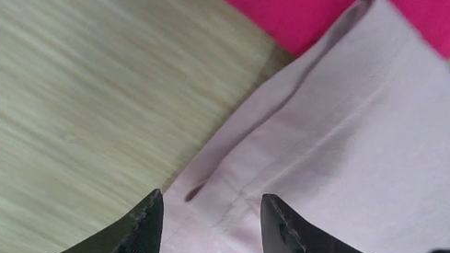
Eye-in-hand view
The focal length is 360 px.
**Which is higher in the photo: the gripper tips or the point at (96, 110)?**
the point at (96, 110)

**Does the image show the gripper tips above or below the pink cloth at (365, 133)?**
below

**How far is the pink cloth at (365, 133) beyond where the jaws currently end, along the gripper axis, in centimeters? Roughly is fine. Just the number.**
5

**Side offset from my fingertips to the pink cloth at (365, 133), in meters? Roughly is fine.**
right 0.08

